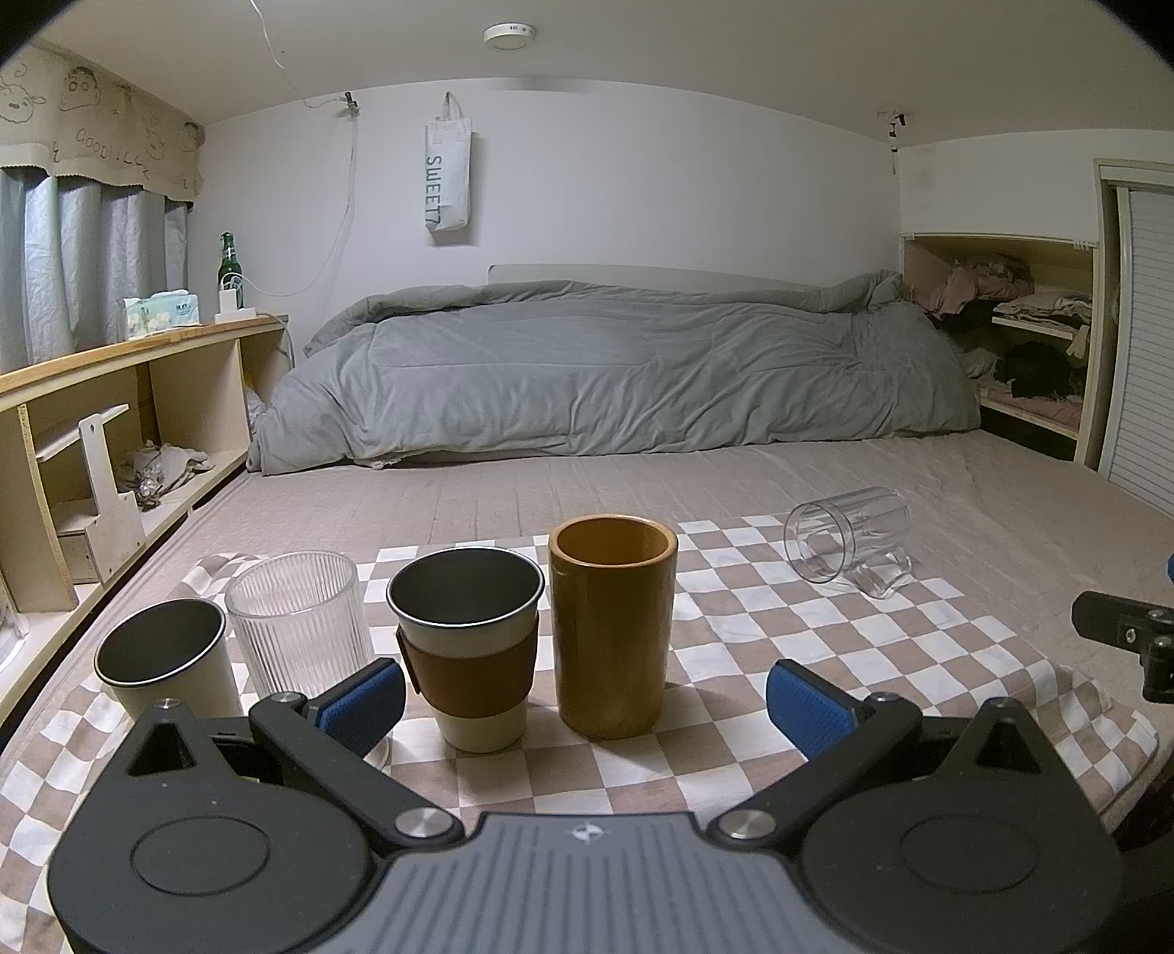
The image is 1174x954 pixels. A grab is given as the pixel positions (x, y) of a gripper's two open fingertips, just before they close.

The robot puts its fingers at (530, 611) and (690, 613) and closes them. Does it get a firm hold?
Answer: No

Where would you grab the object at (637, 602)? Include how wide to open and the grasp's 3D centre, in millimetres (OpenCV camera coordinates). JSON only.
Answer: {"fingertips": [[532, 586], [691, 589]], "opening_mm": 90, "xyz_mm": [14, 30, 306]}

